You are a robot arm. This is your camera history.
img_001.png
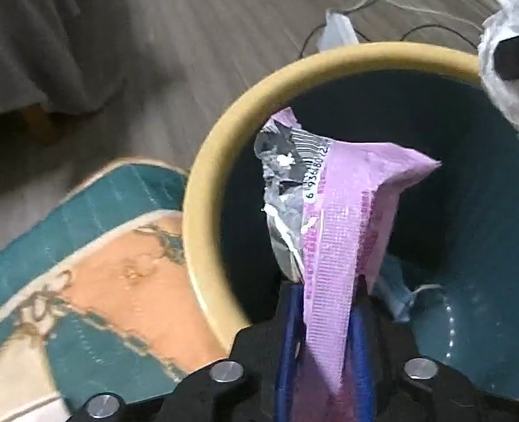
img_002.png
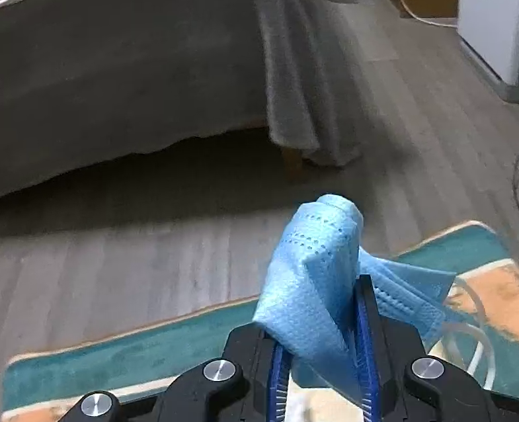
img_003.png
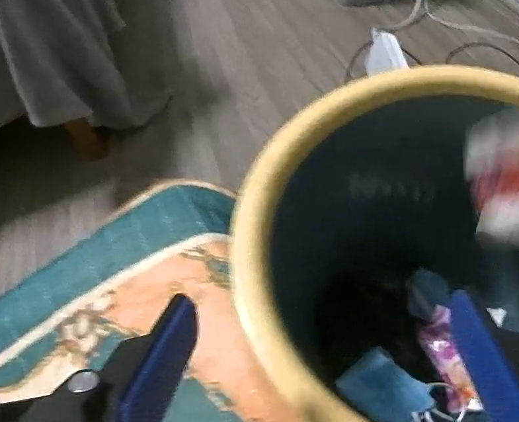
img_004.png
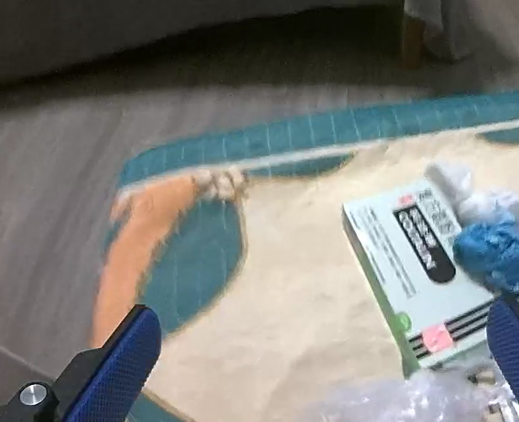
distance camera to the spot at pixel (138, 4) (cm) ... 77.6
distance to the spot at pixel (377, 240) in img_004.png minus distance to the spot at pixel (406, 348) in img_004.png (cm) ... 4.0
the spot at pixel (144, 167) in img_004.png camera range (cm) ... 37.1
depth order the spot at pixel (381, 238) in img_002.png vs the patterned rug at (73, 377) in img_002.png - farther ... spot at pixel (381, 238) in img_002.png
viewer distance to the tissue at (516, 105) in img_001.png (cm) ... 15.4
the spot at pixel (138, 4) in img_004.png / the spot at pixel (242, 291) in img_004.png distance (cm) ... 74.7
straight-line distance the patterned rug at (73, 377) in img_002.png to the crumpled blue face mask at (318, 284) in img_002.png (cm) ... 32.5
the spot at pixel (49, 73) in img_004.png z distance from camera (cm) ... 107.4
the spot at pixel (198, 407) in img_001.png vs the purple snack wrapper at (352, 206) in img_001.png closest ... spot at pixel (198, 407) in img_001.png
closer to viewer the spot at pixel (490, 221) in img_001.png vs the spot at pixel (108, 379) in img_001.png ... spot at pixel (108, 379) in img_001.png
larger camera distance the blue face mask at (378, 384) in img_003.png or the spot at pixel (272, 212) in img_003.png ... blue face mask at (378, 384) in img_003.png
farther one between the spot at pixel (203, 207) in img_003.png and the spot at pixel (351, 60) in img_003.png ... spot at pixel (351, 60) in img_003.png
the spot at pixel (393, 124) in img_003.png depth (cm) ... 27.1
